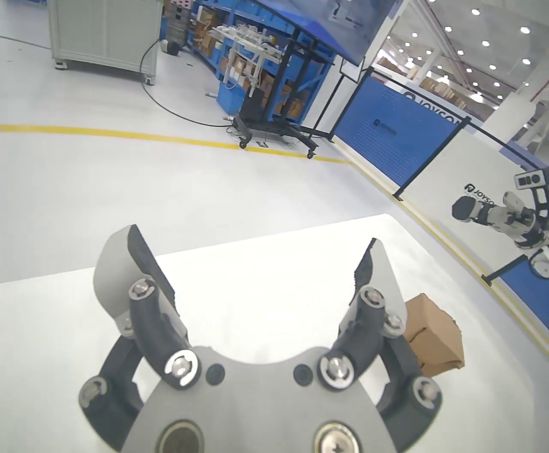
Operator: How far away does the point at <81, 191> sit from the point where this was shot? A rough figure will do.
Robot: I'd estimate 97cm.
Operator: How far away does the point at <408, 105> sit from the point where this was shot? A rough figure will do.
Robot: I'd estimate 247cm.
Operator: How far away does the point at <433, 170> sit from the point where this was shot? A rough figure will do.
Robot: I'd estimate 237cm.
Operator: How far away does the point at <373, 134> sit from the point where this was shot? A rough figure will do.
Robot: I'd estimate 288cm.
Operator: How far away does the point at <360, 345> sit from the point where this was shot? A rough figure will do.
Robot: I'd estimate 7cm.
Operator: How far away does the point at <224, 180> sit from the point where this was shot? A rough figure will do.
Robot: I'd estimate 151cm.
